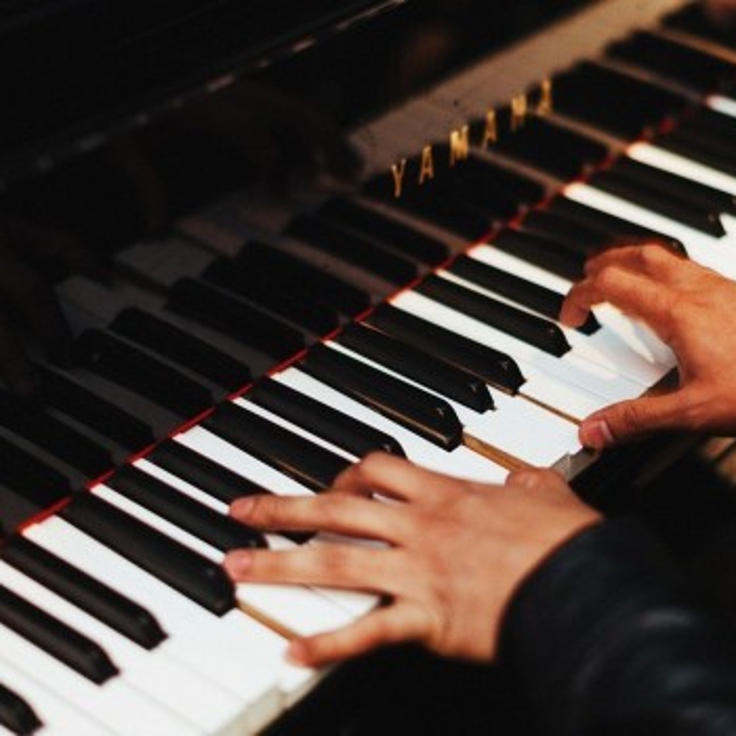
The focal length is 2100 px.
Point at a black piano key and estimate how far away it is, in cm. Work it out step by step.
Position in the image: (152, 552)
Edges: (70, 503), (234, 602)
Span in the image = √((234 - 70)² + (602 - 503)²) = 192 px
Actual span ≈ 8.3 cm
Distance from the camera = focal length × actual span / span in the image = 2100 × 8.3 / 192 = 90.8 cm
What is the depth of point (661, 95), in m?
1.200
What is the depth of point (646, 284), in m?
1.055
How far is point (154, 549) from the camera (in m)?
0.912
